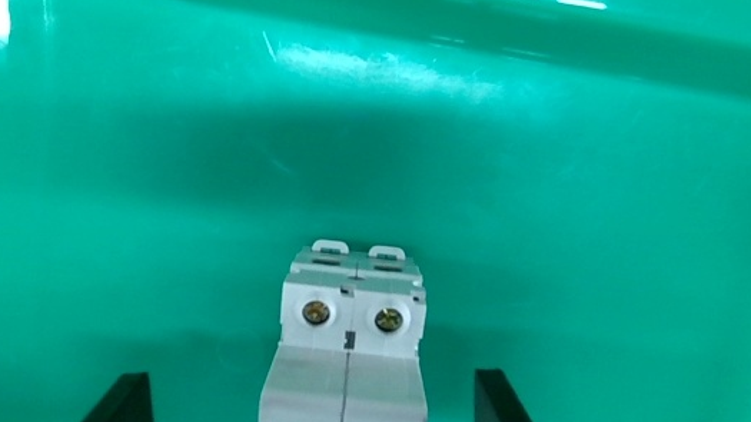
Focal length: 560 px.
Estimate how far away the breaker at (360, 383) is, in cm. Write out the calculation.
Real size ~ 3.5 cm
Edges: (268, 378), (422, 387)
Apparent size = sqrt((422 - 268)**2 + (387 - 378)**2) = 154 px
Distance = focal length * real size / apparent size = 560 * 3.5 / 154 = 12.7 cm
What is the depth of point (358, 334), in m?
0.138
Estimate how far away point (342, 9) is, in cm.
16.0
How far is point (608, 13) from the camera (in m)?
0.136
